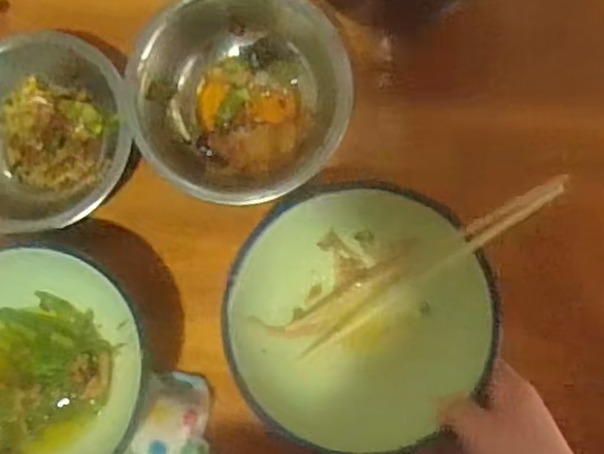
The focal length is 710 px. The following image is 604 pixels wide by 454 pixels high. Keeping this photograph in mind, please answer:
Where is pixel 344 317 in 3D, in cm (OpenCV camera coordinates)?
(3.1, 6.4, 50.8)

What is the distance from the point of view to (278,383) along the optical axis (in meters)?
0.50

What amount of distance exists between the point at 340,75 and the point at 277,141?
0.232 feet

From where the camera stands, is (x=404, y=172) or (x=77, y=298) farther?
(x=404, y=172)

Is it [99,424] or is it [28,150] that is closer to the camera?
[99,424]

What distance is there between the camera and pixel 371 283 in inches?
20.04

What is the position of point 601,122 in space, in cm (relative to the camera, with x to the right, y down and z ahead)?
(23.0, -8.0, 53.8)

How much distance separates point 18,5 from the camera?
1.955 feet

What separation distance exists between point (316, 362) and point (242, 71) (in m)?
0.22

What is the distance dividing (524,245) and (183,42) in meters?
0.30

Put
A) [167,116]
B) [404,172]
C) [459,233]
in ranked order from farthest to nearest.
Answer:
1. [404,172]
2. [167,116]
3. [459,233]

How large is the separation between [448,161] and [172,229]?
0.748ft

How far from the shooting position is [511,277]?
1.819ft

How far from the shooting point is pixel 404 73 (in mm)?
578

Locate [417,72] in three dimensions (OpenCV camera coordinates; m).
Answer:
(0.094, -0.124, 0.576)

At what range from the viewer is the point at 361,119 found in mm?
586

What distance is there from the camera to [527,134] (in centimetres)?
56.1

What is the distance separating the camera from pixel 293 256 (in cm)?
50.6

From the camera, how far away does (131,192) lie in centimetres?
55.3

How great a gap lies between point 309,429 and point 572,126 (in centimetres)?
30.5

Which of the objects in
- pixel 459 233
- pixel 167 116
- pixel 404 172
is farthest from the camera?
pixel 404 172

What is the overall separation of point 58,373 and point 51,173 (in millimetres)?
155

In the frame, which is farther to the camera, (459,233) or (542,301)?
(542,301)
